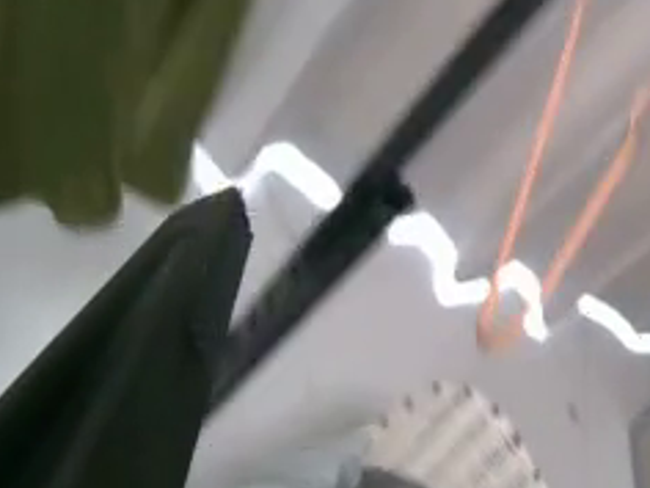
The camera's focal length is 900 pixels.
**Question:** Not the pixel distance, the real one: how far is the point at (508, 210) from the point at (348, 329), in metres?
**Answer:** approximately 0.328 m

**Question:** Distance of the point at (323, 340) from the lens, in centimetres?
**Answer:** approximately 142.0 cm

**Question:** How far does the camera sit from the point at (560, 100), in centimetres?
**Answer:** approximately 126.8 cm

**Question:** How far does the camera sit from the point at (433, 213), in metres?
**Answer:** approximately 1.532 m

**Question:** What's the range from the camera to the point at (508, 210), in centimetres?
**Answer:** approximately 148.1 cm

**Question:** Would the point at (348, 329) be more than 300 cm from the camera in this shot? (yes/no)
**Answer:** no

